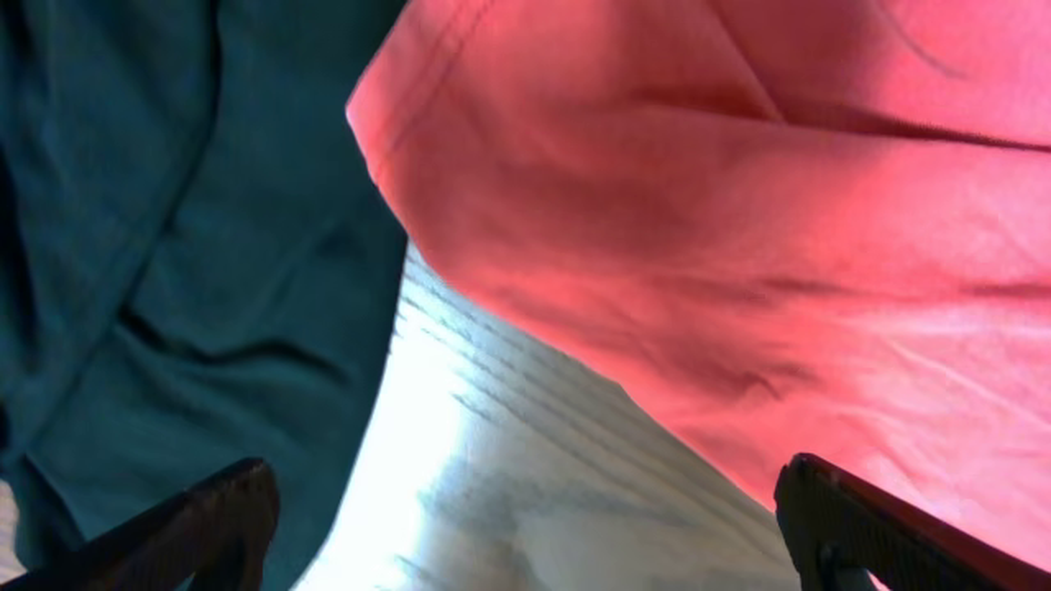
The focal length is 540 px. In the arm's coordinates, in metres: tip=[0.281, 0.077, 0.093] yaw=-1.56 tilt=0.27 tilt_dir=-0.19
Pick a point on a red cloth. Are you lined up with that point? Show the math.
Red cloth: at (725, 186)
Where the gripper would land: (512, 332)
Error right in the image ~ 0.076 m
Error up in the image ~ 0.054 m
Image right, in the arm's axes = (cos(yaw), sin(yaw)) = (cos(-1.56), sin(-1.56)) = (0.011, -1.000)
Image up, in the arm's axes = (-sin(yaw), cos(yaw)) = (1.000, 0.011)
Move = error right * image right + error up * image up = 0.076 * (0.011, -1.000) + 0.054 * (1.000, 0.011) = (0.055, -0.075) m
Goal = tip + move = (0.281, 0.077) + (0.055, -0.075) = (0.336, 0.002) m
Length of the move = sqrt(0.055**2 + (-0.075)**2) = 0.093 m
Lined up (within 0.02 m)? 0.093 >= 0.02, so no
